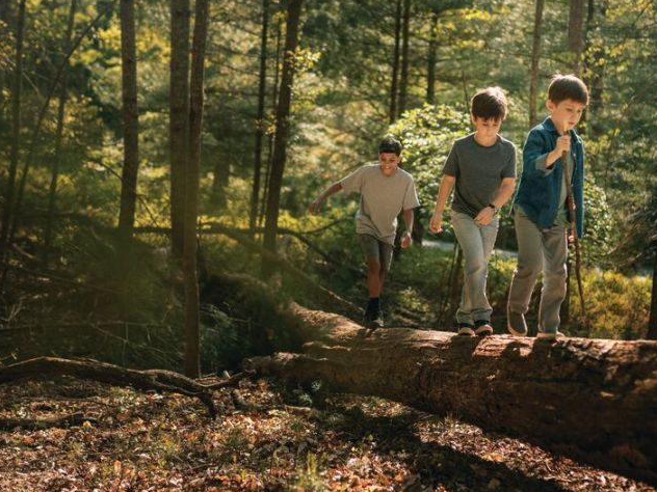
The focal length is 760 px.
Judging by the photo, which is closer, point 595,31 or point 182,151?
point 182,151

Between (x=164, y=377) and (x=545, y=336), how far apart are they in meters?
4.09

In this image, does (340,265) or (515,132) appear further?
(515,132)

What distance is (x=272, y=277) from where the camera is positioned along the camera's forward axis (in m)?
13.8

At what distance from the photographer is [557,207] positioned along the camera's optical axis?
5.73 meters

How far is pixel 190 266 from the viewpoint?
7868 millimetres

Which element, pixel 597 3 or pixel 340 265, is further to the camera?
pixel 597 3

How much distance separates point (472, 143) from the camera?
6.38 meters

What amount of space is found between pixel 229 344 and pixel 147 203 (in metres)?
8.72

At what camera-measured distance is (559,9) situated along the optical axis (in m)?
23.2

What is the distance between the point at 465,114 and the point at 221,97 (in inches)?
317

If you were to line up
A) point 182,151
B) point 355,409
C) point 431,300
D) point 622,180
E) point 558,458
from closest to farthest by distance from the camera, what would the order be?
point 558,458
point 355,409
point 182,151
point 431,300
point 622,180

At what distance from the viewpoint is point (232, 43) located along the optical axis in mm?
19943

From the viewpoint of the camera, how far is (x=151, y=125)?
71.9 feet

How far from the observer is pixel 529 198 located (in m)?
5.79

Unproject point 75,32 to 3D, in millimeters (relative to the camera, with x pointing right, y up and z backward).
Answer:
(-7868, 6679, -24450)

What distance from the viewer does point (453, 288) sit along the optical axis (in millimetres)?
13277

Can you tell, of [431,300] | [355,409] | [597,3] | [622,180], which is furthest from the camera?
[597,3]

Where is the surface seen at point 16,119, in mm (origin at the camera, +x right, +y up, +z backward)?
(-4912, 1996, -12429)

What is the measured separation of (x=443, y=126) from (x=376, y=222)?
6062mm

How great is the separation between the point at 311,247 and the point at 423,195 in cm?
423

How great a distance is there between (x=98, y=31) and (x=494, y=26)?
9.68m

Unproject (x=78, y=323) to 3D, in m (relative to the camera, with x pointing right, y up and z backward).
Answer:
(-3.17, -0.99, -9.95)
